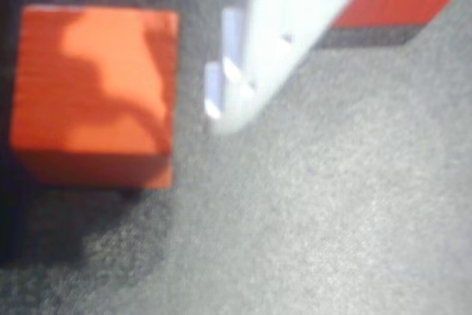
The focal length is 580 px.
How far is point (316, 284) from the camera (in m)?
0.14
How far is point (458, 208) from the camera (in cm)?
14.5
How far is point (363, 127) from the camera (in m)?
0.15
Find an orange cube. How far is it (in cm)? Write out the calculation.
Position in the image: (92, 106)
Edges: (14, 93), (173, 100)
Apparent size = √((173 − 14)² + (100 − 93)²) = 159 px
True size ≈ 3.2 cm
Depth = focal length × true size ÷ apparent size = 580 × 3.2 ÷ 159 = 11.7 cm
